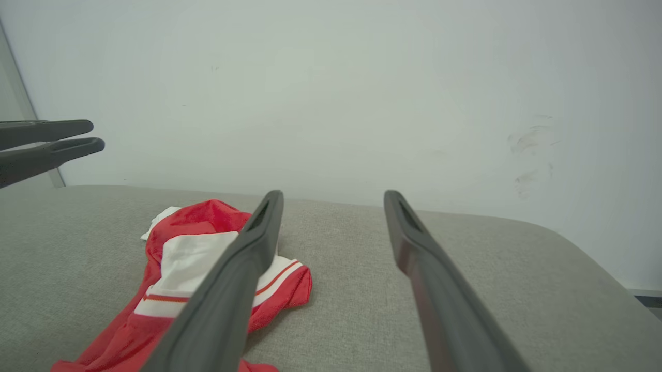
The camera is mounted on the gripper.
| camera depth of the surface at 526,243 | 390 mm. |
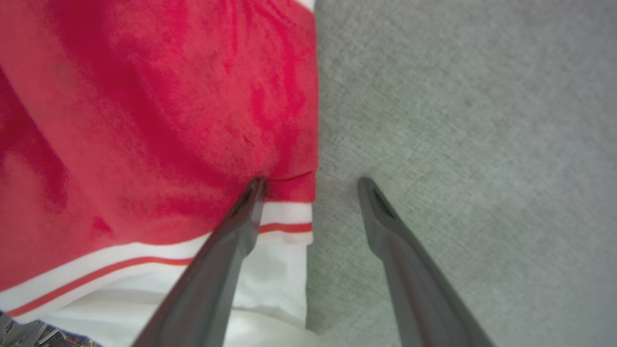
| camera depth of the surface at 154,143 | 87 mm. |
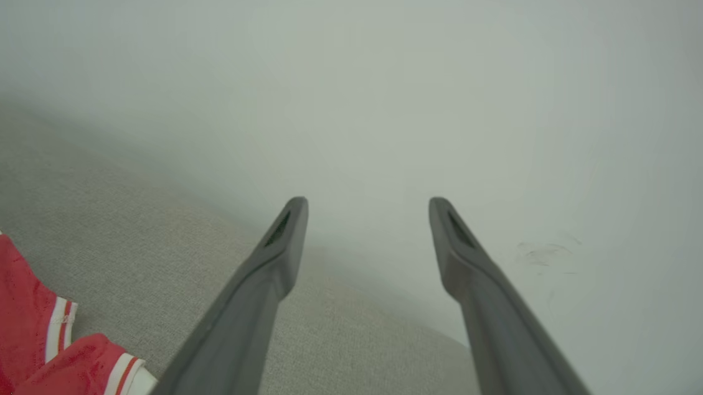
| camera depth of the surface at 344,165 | 523 mm. |
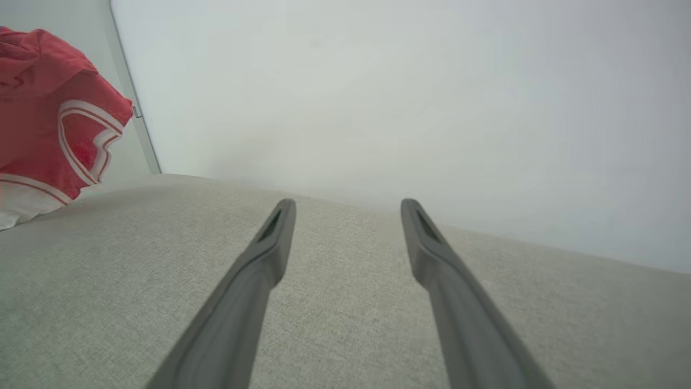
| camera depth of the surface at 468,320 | 62 mm. |
